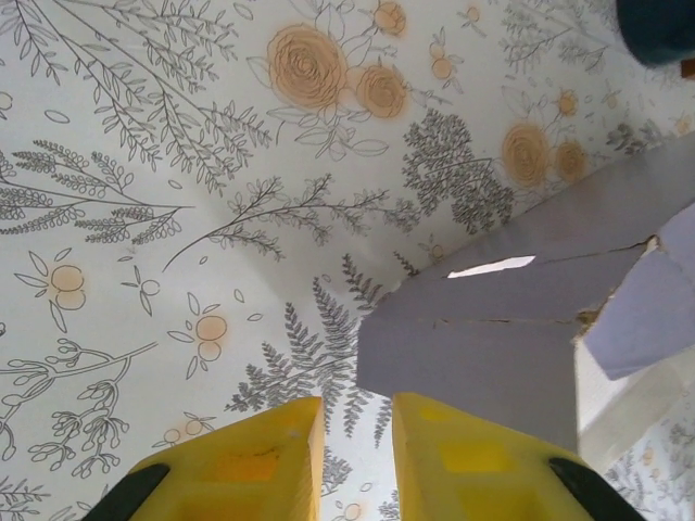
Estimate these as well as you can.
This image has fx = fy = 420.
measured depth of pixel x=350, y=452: 216 mm.
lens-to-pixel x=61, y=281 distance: 160 mm.
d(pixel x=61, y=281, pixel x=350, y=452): 153 mm.
